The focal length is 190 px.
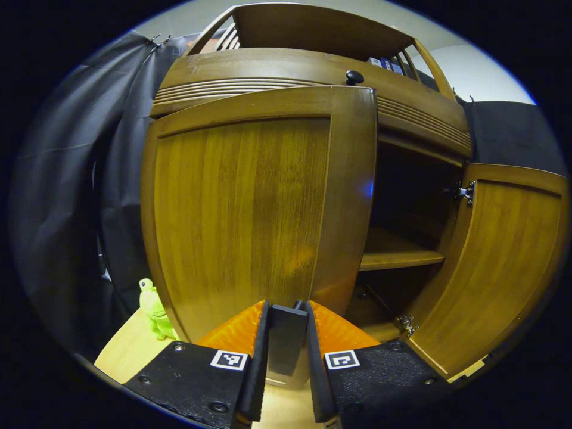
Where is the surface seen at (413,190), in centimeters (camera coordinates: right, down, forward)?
(32.1, -6.8, 40.0)

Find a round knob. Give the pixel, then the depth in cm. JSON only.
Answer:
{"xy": [354, 76], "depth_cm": 17.3}

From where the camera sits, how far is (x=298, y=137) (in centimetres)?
12.5

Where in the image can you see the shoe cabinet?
(311,65)

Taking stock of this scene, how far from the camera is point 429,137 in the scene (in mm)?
201

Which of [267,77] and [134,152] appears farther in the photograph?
[134,152]

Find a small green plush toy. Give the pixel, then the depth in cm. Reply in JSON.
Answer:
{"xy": [154, 309], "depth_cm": 32.7}

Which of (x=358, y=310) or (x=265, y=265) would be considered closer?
(x=265, y=265)

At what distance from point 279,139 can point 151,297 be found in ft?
1.598

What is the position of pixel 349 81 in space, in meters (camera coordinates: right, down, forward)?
(0.082, -0.197, 0.181)

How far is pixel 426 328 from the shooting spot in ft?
0.876

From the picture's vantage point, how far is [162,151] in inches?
6.75

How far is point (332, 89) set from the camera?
0.106m

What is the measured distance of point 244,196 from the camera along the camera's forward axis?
0.484ft

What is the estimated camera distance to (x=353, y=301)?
52.9 centimetres

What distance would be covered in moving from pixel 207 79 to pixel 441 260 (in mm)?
523

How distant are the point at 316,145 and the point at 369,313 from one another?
56.1cm

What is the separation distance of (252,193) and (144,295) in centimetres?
45.2

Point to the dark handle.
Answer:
[287, 339]

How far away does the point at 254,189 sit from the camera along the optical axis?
144 millimetres
